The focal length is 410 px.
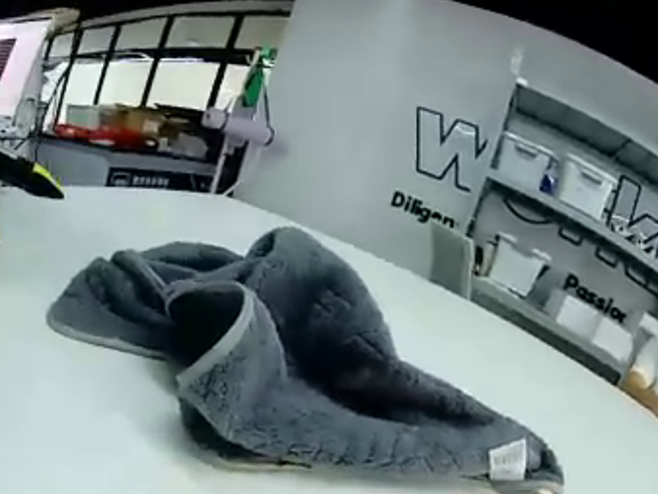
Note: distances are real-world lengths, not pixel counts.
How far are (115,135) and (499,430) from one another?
254.8cm

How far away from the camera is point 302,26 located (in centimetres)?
278.5

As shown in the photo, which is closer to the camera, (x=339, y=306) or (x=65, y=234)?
(x=339, y=306)

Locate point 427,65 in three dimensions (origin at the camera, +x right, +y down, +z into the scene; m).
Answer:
(0.709, -1.283, 2.610)

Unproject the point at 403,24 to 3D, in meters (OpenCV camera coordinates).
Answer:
(0.585, -1.618, 2.611)

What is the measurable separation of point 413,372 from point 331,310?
0.272 ft

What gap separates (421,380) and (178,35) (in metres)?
4.788

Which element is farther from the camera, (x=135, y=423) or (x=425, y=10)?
(x=425, y=10)

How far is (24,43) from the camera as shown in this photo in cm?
57.5

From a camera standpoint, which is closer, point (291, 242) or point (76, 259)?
point (291, 242)

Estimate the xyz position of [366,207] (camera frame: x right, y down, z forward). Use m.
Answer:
(0.262, -0.277, 2.808)

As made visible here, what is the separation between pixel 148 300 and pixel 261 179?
108.05 inches

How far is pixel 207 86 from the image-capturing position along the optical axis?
12.604ft

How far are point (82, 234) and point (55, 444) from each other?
0.430 metres

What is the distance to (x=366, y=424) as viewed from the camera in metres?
0.266

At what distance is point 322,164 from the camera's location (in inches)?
112.51

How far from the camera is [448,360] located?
1.759 ft

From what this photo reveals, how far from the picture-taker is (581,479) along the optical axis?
337 millimetres

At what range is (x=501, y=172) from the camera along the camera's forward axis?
79.97 inches

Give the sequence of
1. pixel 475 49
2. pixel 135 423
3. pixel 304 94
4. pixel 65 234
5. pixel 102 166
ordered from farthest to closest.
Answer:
pixel 304 94 > pixel 475 49 > pixel 102 166 > pixel 65 234 > pixel 135 423

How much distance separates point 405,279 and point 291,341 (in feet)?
2.362

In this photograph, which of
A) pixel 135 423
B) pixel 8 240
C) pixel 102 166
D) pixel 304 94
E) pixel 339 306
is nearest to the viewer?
pixel 135 423

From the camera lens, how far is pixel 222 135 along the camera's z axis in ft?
8.659
